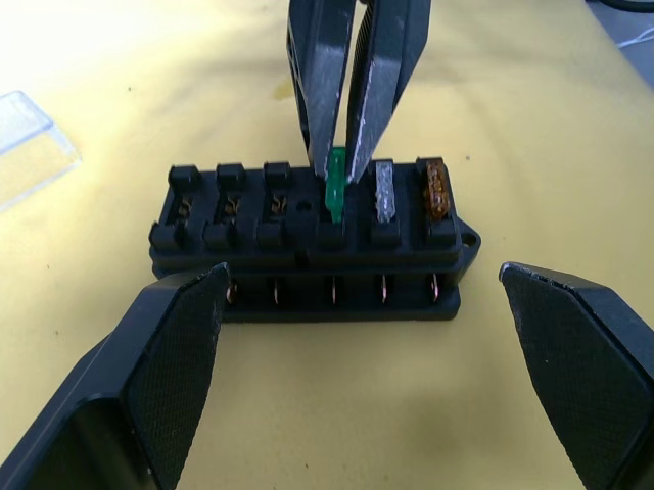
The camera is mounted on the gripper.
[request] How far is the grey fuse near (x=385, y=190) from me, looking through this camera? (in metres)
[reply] About 0.113m
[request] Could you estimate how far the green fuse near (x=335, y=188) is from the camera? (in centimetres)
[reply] About 10.6cm
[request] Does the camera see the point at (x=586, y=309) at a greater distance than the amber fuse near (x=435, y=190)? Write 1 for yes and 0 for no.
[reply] 0
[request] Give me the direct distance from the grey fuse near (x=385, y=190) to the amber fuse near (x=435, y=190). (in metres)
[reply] About 0.014m
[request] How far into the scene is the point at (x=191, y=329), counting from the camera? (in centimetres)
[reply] About 7.7cm
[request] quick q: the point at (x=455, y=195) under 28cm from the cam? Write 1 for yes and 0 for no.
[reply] 1
